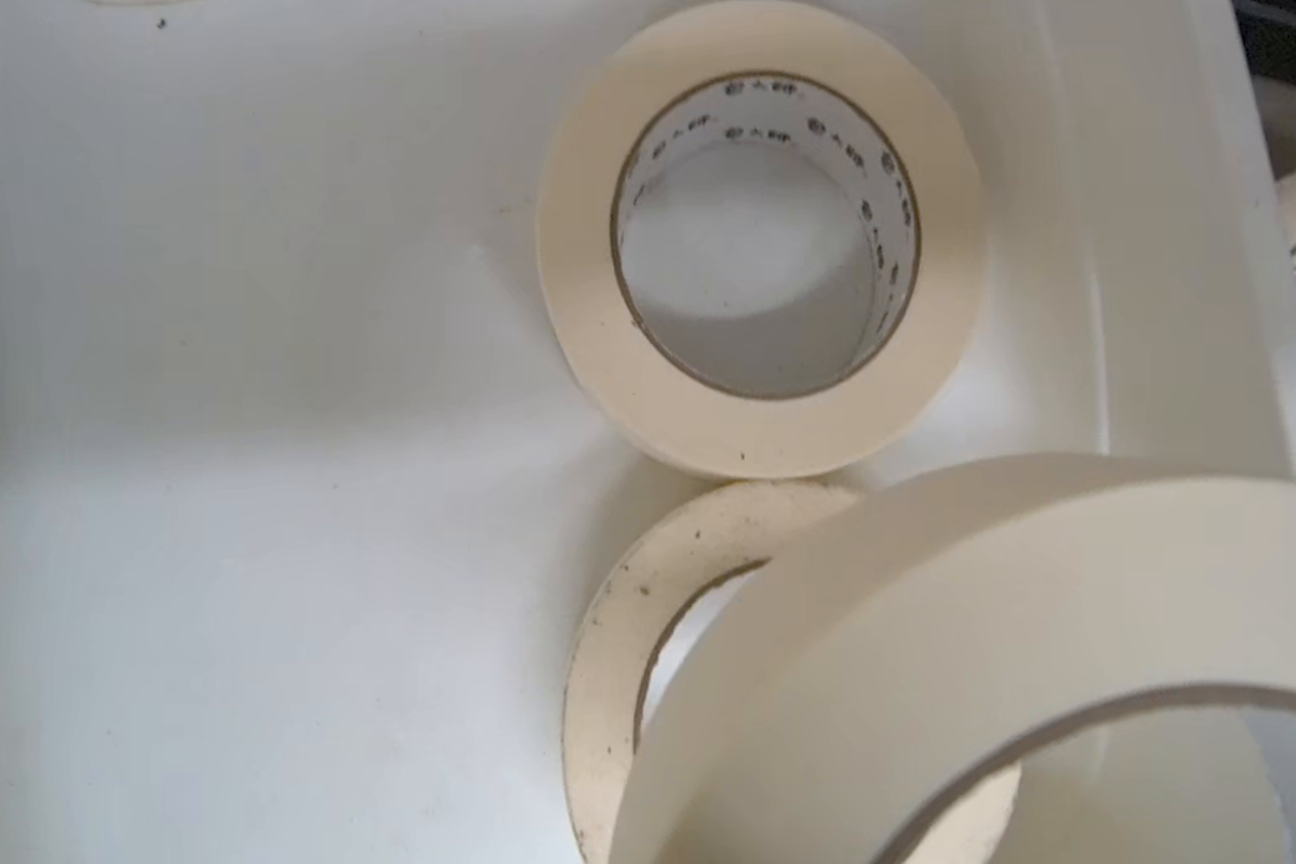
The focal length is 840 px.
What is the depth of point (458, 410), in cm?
24.0
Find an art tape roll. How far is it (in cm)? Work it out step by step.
Pixel: (777, 75)
Opposite edges: (761, 0), (761, 478)
Size in pixels = 478 − 0 = 478 px
Physical size ≈ 11.6 cm
Distance = focal length × physical size / size in pixels = 840 × 11.6 / 478 = 20.4 cm
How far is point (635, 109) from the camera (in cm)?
21.4
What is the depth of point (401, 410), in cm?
23.9
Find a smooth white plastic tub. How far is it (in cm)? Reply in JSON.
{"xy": [86, 503], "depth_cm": 22.9}
